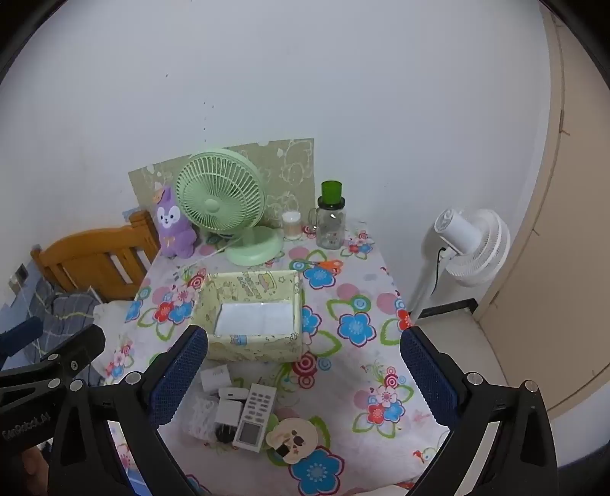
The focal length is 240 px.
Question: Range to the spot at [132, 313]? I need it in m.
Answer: around 0.510 metres

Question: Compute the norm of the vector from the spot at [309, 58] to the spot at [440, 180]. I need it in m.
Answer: around 0.588 metres

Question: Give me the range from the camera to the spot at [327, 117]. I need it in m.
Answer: around 0.558 metres

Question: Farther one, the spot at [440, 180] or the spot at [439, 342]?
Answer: the spot at [439, 342]

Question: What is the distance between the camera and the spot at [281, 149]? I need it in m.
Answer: around 0.610 metres

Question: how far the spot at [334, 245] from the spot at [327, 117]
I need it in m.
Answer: around 0.365 metres

